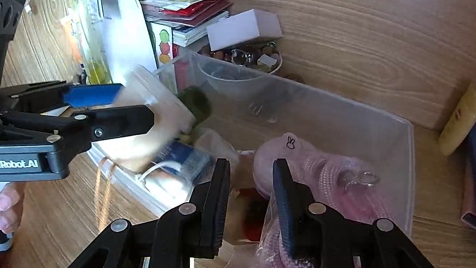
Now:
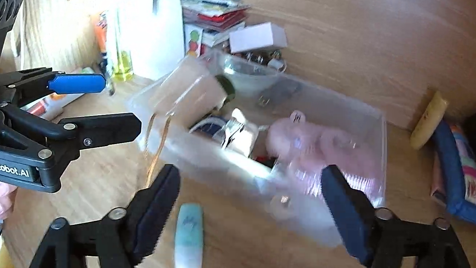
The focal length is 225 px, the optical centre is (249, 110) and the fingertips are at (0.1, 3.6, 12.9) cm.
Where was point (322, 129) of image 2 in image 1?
[326, 156]
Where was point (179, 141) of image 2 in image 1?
[130, 189]
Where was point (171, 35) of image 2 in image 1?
[137, 38]
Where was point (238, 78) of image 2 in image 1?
[220, 83]
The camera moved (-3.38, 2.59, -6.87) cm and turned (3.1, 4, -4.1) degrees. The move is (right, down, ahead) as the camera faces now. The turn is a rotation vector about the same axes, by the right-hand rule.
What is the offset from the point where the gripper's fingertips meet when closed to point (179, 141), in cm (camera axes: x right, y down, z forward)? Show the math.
In image 1: (130, 189)
Lens distortion: too large to triangulate
Depth ~ 19.7 cm
Right of the camera ~ -6.4 cm
Down from the camera ~ 2.8 cm
From the fingertips = (right, down, depth) - fingertips = (-6.4, 2.8, 19.7) - (0.1, 3.6, 12.9) = (-6.5, -0.8, 6.8) cm
Is that point where the fingertips would close? no
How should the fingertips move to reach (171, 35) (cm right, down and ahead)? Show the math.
In image 1: (137, 38)
Lens distortion: too large to triangulate
Depth ~ 31.6 cm
Right of the camera ~ -12.1 cm
Down from the camera ~ -11.5 cm
From the fingertips = (right, down, depth) - fingertips = (-12.1, -11.5, 31.6) - (0.1, 3.6, 12.9) = (-12.2, -15.1, 18.7) cm
Is that point where the fingertips would close? no
